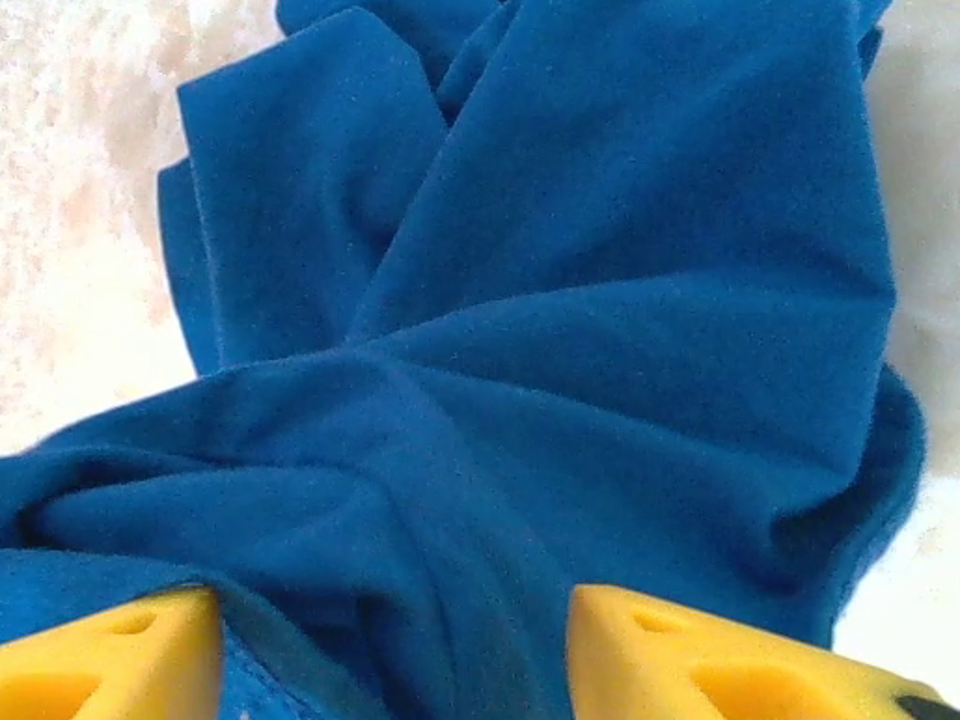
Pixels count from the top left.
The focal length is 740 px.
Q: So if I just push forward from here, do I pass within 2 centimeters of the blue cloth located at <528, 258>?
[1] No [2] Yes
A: 1
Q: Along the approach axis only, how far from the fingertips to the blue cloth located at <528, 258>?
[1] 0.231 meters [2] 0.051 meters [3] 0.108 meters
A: 3
